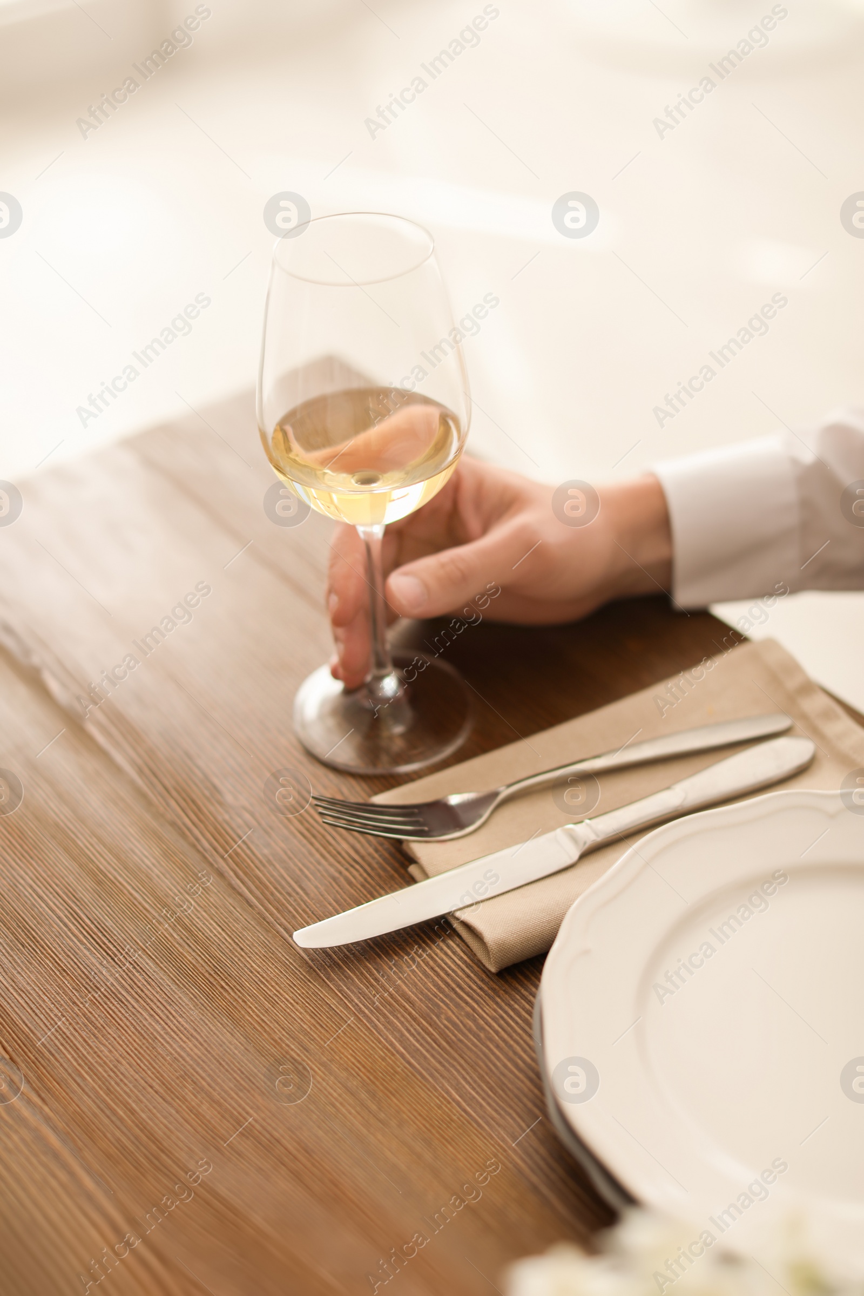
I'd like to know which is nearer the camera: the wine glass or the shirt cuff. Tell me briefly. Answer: Pretty sure it's the wine glass.
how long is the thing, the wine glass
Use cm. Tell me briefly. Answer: Around 20.3 cm, longest side.
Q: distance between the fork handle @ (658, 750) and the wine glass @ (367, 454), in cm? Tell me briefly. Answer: Straight line: 15.7 cm.
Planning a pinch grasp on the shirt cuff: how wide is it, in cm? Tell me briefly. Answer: Somewhere near 7.3 cm.
